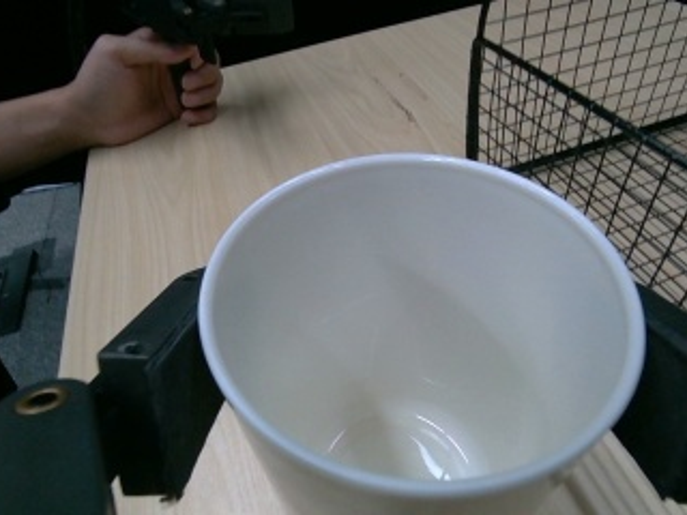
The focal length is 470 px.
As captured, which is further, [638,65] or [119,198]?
[638,65]

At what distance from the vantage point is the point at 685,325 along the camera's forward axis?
0.068 metres

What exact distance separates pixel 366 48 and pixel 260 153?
7.95 inches

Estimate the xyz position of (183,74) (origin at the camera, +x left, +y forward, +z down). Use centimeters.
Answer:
(12.9, 38.1, -14.9)

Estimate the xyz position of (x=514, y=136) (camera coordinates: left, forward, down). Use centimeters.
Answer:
(-12.7, 34.3, -9.0)

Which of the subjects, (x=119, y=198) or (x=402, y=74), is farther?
(x=402, y=74)

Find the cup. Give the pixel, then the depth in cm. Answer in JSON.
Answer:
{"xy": [421, 355], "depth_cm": 12.5}

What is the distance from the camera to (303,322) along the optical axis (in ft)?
0.340

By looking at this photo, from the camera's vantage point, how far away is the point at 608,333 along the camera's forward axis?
0.074 metres

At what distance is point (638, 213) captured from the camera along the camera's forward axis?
0.273m

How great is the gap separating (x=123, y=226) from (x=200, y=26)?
0.472ft

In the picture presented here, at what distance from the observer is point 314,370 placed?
0.371ft

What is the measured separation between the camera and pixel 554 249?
0.085 m

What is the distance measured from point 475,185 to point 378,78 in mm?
378

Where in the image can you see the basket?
[653,138]

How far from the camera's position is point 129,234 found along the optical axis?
321 mm

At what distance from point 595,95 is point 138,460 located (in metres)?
0.415

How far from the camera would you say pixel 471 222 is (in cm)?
9.6

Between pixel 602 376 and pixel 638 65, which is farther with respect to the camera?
pixel 638 65
